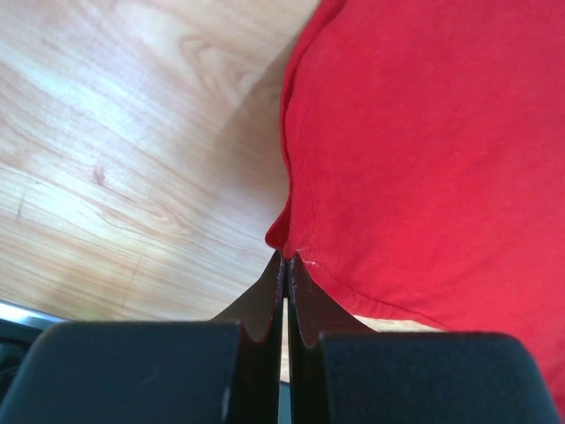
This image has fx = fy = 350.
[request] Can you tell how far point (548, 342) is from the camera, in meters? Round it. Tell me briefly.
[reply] From where the picture was taken, point (548, 342) is about 0.32 m away.
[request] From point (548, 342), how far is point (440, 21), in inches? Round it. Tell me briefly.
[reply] The real-world distance between point (548, 342) and point (440, 21) is approximately 12 in.
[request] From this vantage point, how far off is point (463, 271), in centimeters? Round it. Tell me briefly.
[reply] Point (463, 271) lies at roughly 26 cm from the camera.
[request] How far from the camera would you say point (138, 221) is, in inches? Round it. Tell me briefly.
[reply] Point (138, 221) is at a depth of 7 in.
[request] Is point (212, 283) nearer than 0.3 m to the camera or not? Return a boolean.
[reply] True
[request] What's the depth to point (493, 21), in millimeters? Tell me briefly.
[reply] Point (493, 21) is at a depth of 197 mm.
